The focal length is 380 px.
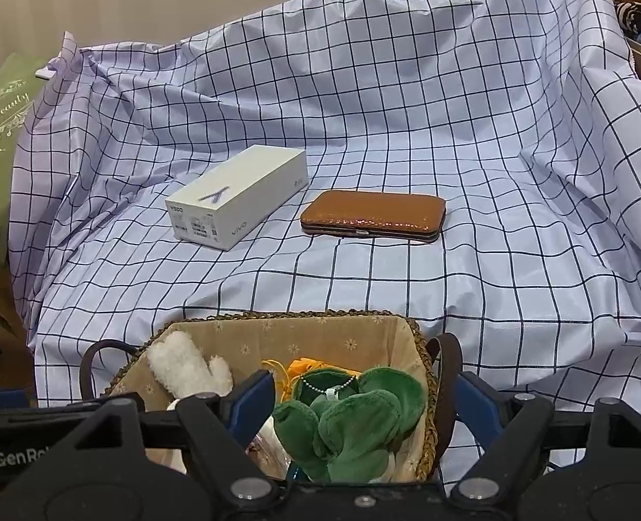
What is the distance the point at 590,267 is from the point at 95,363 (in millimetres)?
512

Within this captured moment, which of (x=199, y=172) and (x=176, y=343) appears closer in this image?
(x=176, y=343)

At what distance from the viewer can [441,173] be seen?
1.722 ft

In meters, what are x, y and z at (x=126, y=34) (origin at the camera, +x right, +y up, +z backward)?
(-0.401, 0.451, -0.611)

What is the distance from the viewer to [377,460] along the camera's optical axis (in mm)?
187

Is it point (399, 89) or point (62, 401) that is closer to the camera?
point (62, 401)

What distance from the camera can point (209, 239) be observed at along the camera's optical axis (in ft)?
1.44

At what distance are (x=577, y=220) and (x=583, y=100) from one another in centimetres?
14.1

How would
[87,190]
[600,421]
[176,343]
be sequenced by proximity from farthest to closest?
[87,190]
[176,343]
[600,421]

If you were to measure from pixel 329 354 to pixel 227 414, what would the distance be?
239 millimetres

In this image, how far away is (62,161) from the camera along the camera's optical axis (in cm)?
50.2

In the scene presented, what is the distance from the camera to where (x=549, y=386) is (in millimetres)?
297

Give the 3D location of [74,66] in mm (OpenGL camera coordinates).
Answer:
(-497, 384, -585)

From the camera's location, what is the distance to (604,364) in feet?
0.94

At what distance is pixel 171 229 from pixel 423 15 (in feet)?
1.62

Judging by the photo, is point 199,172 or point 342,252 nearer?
point 342,252

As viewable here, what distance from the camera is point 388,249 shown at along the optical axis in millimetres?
373

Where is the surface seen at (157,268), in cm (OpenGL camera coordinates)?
(-19.1, -0.8, -42.6)

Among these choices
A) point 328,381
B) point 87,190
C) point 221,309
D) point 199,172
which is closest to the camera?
point 328,381

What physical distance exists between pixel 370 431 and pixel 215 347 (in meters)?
0.20

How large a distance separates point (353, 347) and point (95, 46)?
2.536 feet

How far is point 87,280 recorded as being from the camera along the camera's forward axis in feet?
1.43

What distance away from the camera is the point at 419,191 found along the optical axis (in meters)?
0.48
